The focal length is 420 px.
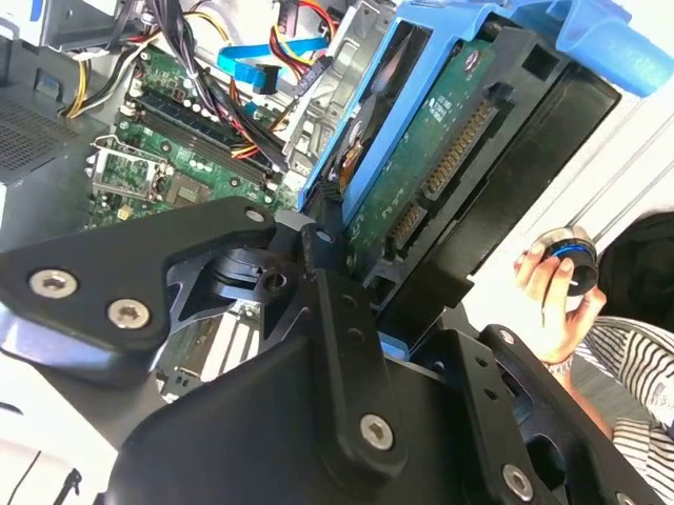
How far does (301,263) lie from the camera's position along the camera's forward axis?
4.37 inches

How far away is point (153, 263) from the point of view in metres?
0.08

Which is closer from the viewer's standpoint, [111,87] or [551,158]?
[551,158]

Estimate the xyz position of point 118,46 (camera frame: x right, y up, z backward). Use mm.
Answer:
(-197, 186, -377)

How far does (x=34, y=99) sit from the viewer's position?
0.39 meters

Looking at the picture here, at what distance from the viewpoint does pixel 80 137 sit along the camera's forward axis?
1.248 ft

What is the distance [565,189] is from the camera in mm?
450

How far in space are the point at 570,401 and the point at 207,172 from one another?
1.307 feet

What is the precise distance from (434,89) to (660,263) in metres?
0.74

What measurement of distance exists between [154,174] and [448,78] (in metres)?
0.39

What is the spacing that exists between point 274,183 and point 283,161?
7.5 centimetres

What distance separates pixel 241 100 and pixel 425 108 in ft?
0.93

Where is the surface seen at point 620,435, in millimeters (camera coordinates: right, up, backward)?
(443, -286, -640)

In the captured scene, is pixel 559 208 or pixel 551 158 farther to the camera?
pixel 559 208

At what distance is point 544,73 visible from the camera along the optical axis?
0.260 feet

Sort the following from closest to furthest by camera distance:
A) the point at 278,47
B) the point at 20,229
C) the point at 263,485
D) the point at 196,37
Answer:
the point at 263,485, the point at 278,47, the point at 20,229, the point at 196,37

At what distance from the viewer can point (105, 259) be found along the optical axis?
7.2 cm

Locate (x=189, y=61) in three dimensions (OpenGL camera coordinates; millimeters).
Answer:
(-109, 142, -311)

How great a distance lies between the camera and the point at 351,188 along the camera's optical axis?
144mm

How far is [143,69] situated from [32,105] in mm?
110

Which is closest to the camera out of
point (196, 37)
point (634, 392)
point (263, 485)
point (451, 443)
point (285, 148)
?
point (263, 485)

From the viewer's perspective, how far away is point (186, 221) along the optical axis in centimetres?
9.3

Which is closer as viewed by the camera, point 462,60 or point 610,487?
point 610,487
